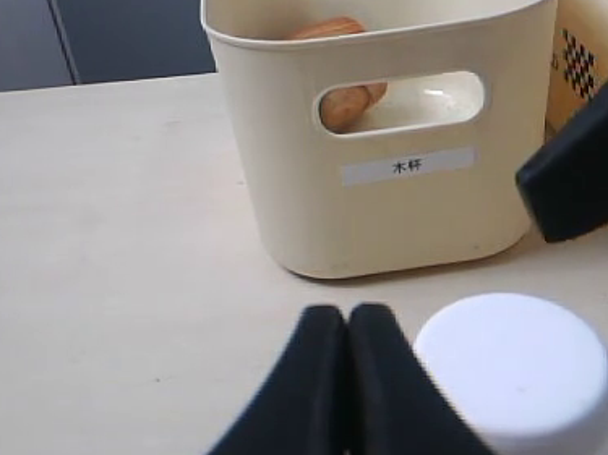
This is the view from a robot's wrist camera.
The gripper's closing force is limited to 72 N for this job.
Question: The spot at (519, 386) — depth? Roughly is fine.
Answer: 185 millimetres

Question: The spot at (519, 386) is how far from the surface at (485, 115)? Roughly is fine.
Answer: 230 millimetres

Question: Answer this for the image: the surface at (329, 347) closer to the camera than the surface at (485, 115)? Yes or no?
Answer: Yes

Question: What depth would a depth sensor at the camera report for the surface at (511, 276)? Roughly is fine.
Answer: 436 millimetres

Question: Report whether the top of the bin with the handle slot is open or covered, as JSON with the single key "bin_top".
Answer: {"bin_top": "open"}

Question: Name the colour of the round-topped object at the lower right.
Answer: The round-topped object is white.

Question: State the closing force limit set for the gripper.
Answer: The gripper's closing force limit is 72 N.

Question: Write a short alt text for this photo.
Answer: Labelled storage bin on a table, seen past gripper fingers

